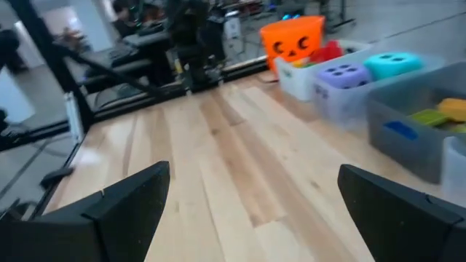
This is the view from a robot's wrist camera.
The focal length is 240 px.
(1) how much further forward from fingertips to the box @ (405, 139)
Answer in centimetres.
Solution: 17.8
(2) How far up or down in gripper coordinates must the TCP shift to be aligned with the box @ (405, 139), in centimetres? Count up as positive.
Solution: -5.7
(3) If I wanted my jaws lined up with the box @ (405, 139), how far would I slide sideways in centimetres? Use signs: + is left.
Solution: -20.5
